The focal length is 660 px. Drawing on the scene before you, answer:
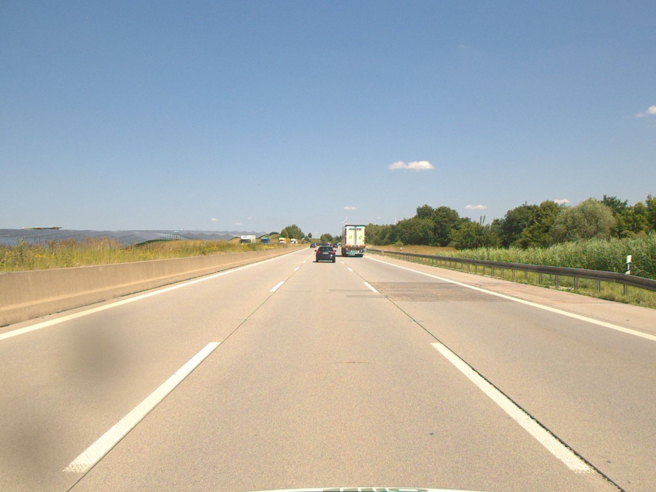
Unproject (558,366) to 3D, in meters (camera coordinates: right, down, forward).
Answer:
(2.98, 1.49, 8.52)

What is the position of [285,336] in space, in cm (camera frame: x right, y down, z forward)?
(-73, 146, 1123)

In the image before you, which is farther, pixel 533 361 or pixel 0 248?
pixel 0 248

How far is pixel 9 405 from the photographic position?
6327 mm

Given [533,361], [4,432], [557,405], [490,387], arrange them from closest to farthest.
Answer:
[4,432] → [557,405] → [490,387] → [533,361]

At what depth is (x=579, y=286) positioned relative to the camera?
24195 millimetres

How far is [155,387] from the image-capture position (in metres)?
7.14

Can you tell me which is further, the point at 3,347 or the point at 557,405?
the point at 3,347

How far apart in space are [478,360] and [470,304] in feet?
29.7

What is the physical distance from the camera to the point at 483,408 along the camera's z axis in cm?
635

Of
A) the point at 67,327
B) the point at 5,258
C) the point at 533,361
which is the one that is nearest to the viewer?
the point at 533,361

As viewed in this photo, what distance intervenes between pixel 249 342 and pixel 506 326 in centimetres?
537

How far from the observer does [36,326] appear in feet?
40.1

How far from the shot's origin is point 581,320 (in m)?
14.0

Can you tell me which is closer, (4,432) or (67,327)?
(4,432)

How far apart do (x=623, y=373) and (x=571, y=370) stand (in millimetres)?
621

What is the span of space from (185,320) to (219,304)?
3.47 m

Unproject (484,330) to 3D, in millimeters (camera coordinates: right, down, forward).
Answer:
(2900, 1488, 12219)

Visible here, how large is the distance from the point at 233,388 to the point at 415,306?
1045cm

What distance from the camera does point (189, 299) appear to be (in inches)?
726

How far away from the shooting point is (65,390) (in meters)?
6.97

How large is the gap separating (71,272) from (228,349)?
7.84 metres

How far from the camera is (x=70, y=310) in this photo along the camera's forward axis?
1517cm
